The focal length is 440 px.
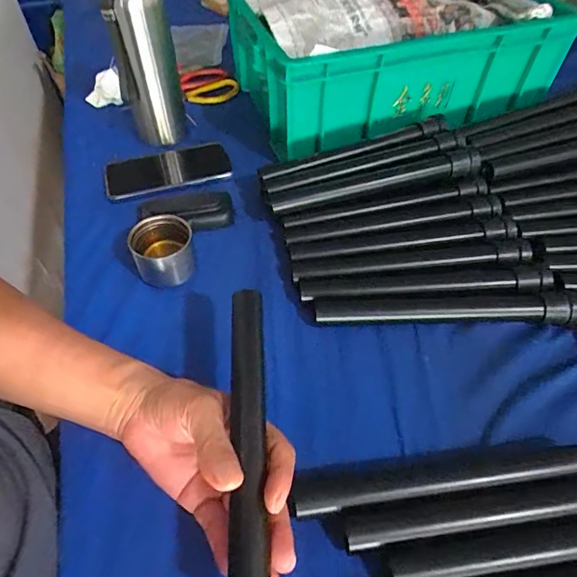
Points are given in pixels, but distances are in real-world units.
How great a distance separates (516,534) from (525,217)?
331mm

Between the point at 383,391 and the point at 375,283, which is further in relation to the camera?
the point at 375,283

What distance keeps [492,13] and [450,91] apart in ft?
0.399

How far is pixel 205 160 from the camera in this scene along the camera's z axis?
0.617 metres

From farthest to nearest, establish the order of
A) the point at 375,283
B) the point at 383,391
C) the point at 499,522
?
1. the point at 375,283
2. the point at 383,391
3. the point at 499,522

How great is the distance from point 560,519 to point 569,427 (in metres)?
0.085

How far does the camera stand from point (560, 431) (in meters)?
0.368

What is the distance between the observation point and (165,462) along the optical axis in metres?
0.320

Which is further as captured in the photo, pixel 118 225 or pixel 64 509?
pixel 118 225

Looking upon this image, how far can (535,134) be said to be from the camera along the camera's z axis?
55.4 cm

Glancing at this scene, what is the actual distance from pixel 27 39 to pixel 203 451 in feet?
4.693

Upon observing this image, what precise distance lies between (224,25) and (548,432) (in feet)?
2.699

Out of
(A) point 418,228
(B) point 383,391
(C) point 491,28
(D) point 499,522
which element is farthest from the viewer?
(C) point 491,28

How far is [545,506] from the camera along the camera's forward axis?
0.315m

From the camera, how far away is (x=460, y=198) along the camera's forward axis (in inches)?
20.36

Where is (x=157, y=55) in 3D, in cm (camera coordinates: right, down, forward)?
(-16.5, -29.3, 53.7)

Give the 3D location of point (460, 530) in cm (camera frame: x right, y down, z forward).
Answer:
(11.8, 16.6, 30.6)

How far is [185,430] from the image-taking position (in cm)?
29.4

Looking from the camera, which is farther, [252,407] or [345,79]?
[345,79]

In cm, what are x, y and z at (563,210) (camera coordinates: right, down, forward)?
(31.3, -9.0, 50.6)

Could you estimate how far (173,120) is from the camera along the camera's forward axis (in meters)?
0.612

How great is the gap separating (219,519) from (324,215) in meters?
0.324

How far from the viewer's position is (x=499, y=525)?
1.012 ft
